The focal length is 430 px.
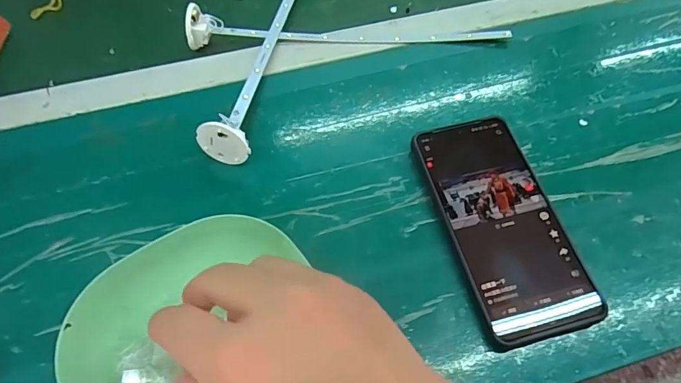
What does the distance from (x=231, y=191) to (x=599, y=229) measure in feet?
0.87

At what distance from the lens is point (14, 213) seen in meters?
0.31

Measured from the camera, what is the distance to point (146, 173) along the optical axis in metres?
0.33

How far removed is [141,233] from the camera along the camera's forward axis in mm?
305

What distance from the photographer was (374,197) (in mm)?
315

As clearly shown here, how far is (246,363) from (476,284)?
170 mm

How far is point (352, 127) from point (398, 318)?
0.517ft

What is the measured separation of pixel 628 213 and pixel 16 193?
0.45m

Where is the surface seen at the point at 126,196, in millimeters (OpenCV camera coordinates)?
(-157, 4, 319)

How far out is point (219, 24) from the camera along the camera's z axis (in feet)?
1.33

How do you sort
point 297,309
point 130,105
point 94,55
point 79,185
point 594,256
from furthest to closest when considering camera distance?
1. point 94,55
2. point 130,105
3. point 79,185
4. point 594,256
5. point 297,309

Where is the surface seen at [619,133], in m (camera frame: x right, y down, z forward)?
(0.228, -0.047, 0.342)

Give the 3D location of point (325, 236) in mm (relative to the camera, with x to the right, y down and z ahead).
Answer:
(-10, 32, 298)

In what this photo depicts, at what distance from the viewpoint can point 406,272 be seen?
0.28m

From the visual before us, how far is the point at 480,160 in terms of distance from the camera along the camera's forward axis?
31.4cm

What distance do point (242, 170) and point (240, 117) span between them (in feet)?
0.14

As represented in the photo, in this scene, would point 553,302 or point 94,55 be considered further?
point 94,55

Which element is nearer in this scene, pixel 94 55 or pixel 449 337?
pixel 449 337

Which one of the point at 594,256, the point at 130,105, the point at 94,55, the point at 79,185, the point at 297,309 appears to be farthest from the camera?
the point at 94,55

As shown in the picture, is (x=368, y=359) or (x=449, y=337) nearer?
(x=368, y=359)

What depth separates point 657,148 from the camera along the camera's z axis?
1.084 feet

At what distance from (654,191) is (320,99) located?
0.882 feet

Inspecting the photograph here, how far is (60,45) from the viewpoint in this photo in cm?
42.6
